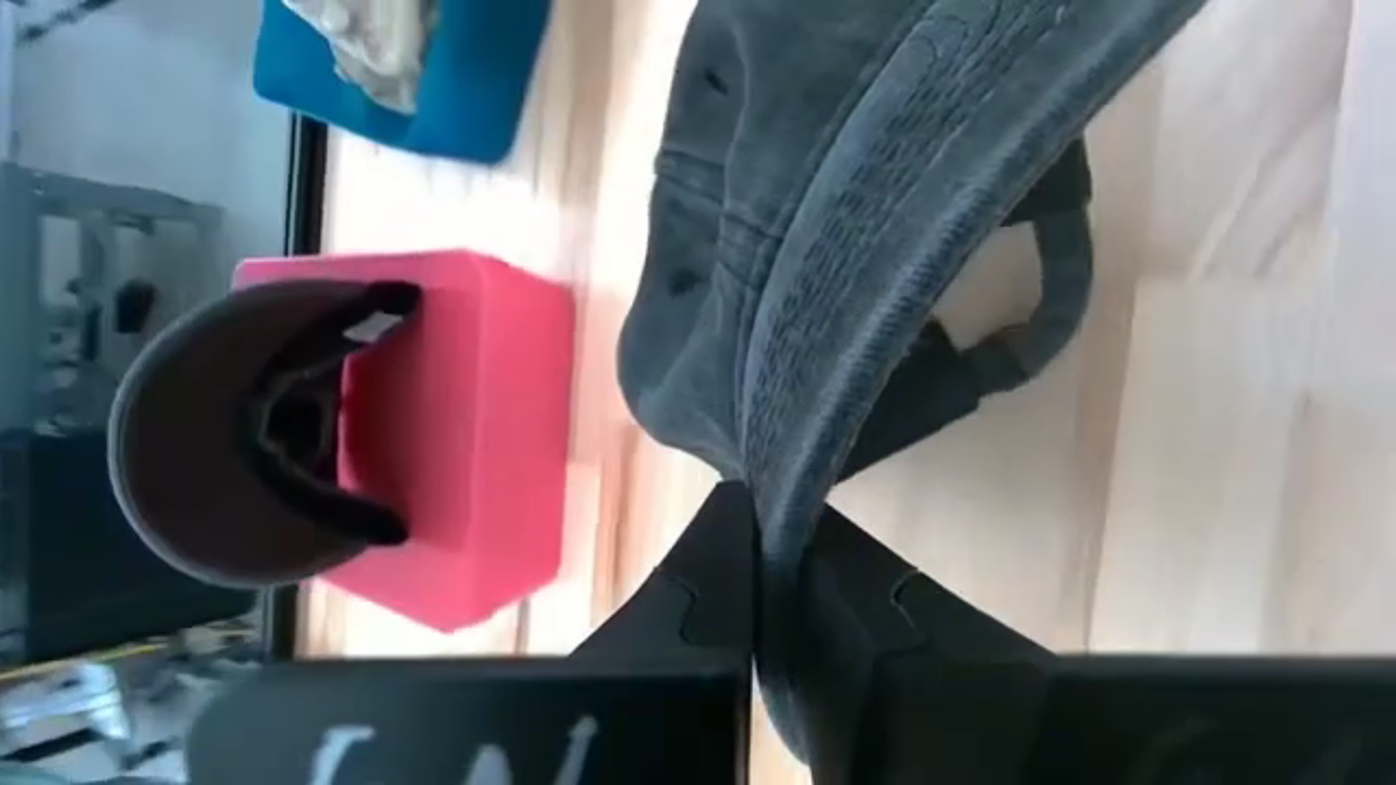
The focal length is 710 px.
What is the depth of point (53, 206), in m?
2.168
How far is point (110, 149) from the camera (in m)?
2.933
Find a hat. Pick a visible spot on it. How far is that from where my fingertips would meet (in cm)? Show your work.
Where the fingertips would meet: pixel (769, 522), depth ≈ 11.0 cm
Hat: pixel (241, 509), depth ≈ 40.5 cm
Ahead = object depth - fingertip depth = 40.5 - 11.0 = 29.5 cm
Right of the fingertips ≈ -27.8 cm
Down from the fingertips ≈ 4.5 cm
Straight-line distance = √(ahead² + right² + down²) = √(29.5² + (-27.8)² + 4.5²) = 40.8 cm
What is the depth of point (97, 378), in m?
2.339
